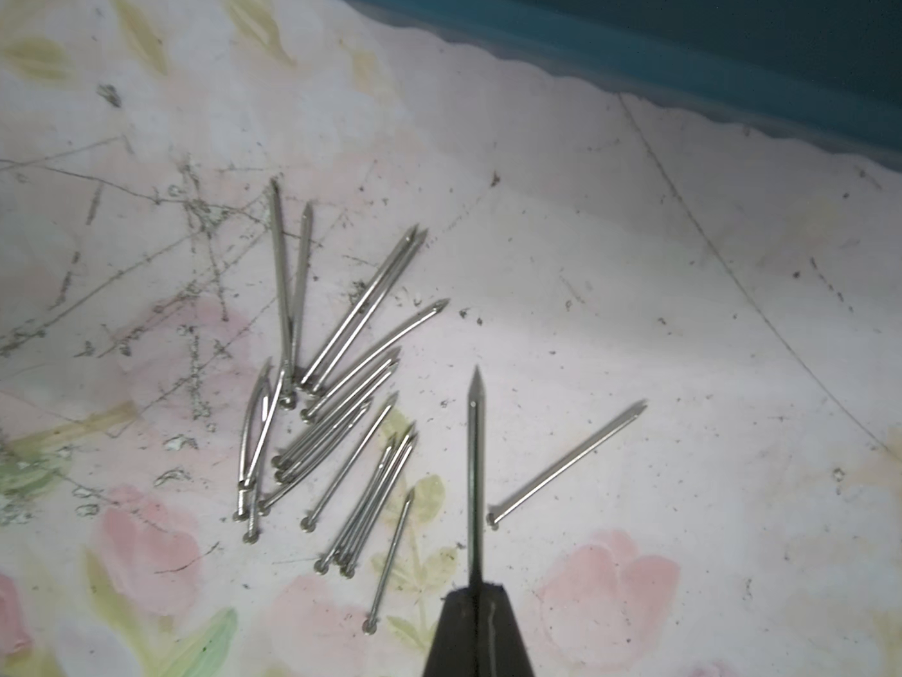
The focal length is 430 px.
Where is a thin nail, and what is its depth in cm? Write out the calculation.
Position in the image: (633, 412)
Edges: (488, 522), (644, 400)
Span in pixels = √((644 - 488)² + (522 - 400)²) = 198 px
Actual span ≈ 7.8 cm
Distance = focal length · actual span / span in pixels = 430 · 7.8 / 198 = 16.9 cm
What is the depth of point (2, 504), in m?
0.225
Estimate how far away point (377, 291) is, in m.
0.159
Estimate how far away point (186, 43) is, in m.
0.145
